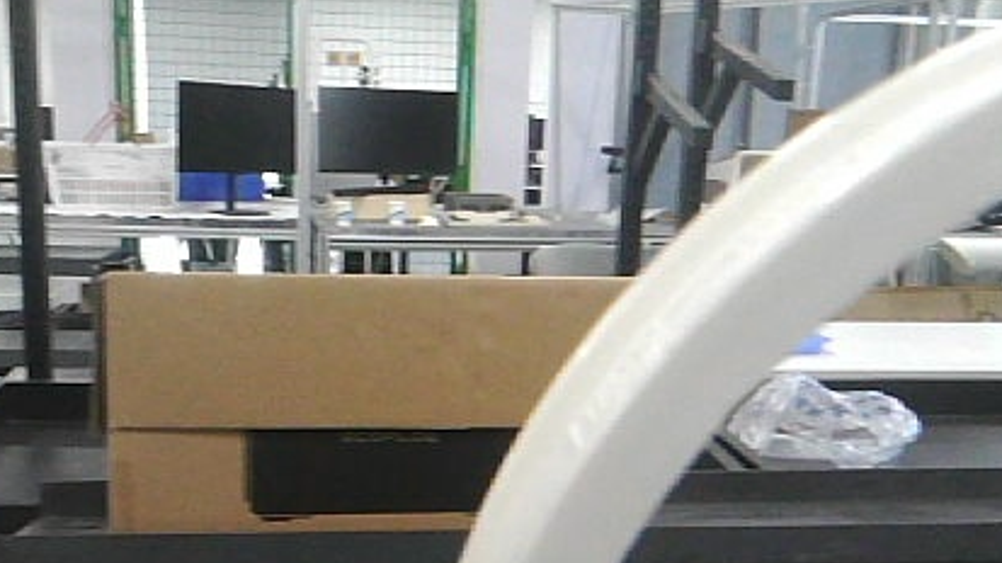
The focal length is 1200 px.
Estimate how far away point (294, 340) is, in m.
0.942
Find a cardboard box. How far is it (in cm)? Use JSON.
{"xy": [280, 401], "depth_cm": 94.9}
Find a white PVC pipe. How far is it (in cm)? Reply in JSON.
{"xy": [903, 163], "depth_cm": 7.6}
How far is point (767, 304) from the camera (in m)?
0.078
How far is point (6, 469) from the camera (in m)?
1.485
